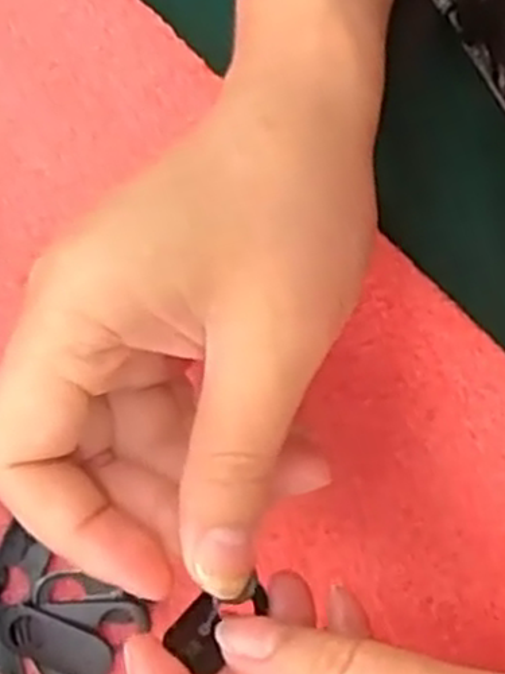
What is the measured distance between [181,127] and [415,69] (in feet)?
0.258

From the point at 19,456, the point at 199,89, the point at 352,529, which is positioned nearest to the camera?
the point at 19,456

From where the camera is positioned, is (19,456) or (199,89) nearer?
(19,456)

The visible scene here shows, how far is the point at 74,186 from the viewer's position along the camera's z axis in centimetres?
29.0

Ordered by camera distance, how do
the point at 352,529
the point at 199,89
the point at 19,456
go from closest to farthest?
the point at 19,456, the point at 352,529, the point at 199,89

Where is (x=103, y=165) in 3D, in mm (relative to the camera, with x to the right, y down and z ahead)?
(-46, -52, 291)

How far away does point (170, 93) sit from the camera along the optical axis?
0.297 m

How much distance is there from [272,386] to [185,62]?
141 mm

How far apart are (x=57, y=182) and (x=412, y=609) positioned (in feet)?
0.529

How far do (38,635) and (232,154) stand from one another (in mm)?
137

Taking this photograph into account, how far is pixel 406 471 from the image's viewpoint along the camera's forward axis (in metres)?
0.265

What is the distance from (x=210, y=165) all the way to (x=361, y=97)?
4.2cm

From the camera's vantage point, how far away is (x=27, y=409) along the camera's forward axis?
0.641 feet

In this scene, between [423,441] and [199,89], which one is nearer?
[423,441]

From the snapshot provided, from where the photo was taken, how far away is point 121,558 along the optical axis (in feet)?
0.662

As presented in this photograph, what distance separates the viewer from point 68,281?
19.3 centimetres

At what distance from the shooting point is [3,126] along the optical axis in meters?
0.297

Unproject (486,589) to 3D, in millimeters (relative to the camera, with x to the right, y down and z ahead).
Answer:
(62, 67, 257)

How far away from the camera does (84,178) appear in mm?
291

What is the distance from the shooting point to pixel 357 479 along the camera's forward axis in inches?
10.43

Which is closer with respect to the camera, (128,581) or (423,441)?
(128,581)

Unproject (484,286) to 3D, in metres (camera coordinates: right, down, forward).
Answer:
(0.068, -0.015, 0.286)

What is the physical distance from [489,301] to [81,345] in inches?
5.45
